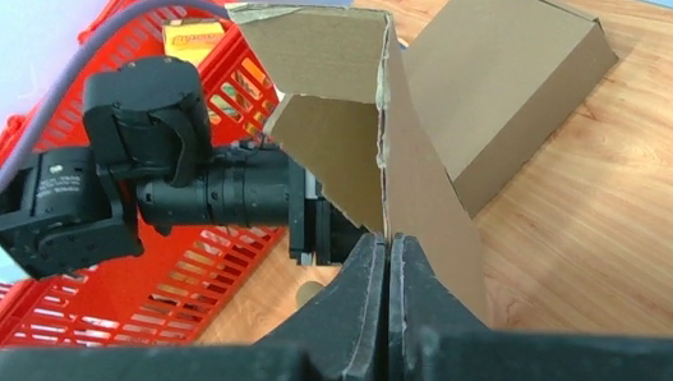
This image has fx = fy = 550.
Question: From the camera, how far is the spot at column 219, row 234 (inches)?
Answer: 25.3

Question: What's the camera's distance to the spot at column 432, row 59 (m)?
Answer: 0.600

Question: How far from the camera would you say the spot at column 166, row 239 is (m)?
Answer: 0.606

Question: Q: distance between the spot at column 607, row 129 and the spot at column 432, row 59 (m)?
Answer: 0.201

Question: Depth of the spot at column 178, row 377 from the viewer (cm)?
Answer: 3.4

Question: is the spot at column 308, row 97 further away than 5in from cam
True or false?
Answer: True.

